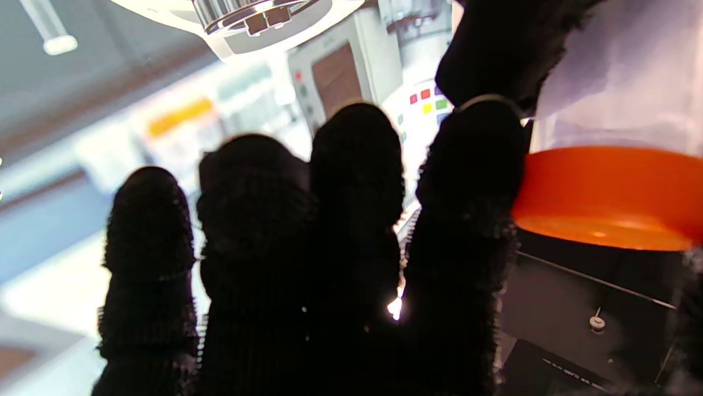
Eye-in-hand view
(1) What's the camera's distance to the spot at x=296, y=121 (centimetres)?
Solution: ~82.0 centimetres.
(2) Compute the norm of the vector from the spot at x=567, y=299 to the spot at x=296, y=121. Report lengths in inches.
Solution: ~116.0 inches.
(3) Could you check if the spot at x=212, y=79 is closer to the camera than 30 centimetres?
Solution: Nope.
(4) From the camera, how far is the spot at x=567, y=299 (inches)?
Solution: ~118.1 inches.
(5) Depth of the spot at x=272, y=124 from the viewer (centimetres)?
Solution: ~76.0 centimetres.
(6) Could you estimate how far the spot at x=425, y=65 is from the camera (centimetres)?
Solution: ~125.4 centimetres.
